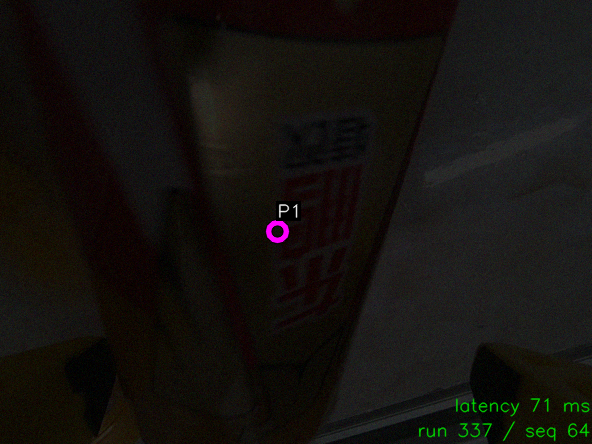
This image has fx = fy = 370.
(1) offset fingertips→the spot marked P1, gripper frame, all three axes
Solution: 2 mm left, 48 mm up, 23 mm back
